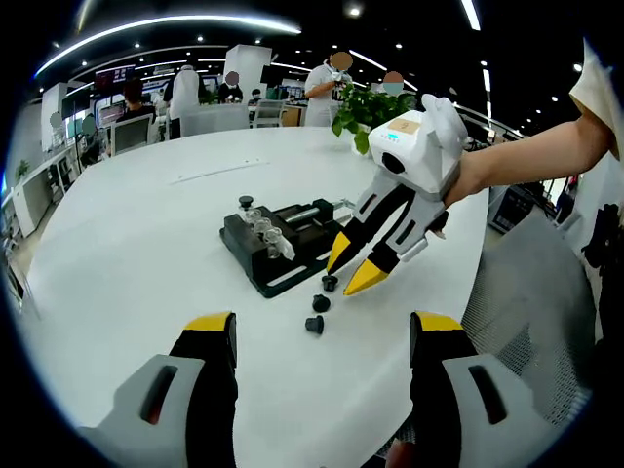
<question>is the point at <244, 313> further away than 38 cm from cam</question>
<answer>No.</answer>
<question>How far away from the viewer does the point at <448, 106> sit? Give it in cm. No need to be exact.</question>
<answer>~11 cm.</answer>
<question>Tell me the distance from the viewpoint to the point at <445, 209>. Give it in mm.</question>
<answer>~164 mm.</answer>
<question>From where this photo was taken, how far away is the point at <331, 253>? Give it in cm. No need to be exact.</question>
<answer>~23 cm.</answer>
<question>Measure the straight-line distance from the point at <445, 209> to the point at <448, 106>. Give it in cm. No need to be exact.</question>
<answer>~9 cm.</answer>
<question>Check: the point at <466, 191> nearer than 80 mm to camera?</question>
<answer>No.</answer>
